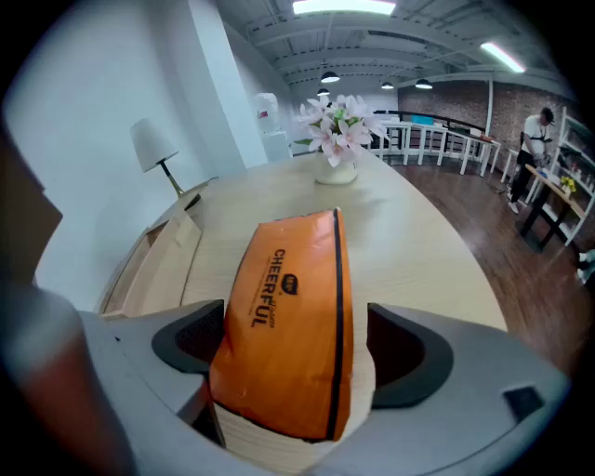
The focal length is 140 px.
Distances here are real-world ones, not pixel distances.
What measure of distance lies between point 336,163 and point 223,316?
0.928 feet

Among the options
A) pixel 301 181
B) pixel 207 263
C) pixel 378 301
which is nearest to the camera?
pixel 378 301

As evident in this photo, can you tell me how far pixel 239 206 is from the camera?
0.347 m

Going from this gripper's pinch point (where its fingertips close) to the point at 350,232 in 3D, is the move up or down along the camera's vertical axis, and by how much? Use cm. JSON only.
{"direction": "up", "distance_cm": 5.9}

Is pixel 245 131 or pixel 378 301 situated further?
pixel 245 131

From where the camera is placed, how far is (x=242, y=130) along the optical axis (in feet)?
2.982

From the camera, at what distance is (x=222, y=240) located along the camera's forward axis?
0.848 ft

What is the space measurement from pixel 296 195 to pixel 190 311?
29.3cm

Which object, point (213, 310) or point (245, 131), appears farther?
point (245, 131)

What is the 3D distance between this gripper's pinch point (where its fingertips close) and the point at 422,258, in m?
0.169

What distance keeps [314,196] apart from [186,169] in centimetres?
92.3

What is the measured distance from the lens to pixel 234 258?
0.703ft

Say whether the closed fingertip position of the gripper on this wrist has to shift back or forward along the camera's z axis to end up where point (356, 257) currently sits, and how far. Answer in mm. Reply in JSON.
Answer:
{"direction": "forward", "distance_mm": 61}

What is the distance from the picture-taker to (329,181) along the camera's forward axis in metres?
0.313

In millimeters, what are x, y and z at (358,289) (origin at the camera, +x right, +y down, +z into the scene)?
(67, 56, 139)

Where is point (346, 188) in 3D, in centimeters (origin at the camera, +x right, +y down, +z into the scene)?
(11.1, -10.9, 29.3)

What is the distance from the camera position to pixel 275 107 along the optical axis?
1.167 m

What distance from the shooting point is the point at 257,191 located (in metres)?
0.392

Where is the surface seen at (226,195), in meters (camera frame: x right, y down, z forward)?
(-0.238, -0.141, 0.440)

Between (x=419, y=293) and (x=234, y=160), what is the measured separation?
3.855ft

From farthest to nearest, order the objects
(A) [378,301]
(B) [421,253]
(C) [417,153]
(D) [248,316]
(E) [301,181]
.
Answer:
(C) [417,153]
(E) [301,181]
(B) [421,253]
(A) [378,301]
(D) [248,316]

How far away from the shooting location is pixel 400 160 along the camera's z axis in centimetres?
223.1

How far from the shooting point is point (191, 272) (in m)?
0.212

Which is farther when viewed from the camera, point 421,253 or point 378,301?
point 421,253

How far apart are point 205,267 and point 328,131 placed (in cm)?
32.5

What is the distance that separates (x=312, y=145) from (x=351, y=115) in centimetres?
9.2

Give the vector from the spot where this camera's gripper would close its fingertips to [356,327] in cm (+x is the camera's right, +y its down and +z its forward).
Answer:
(6.4, 3.3, 0.7)
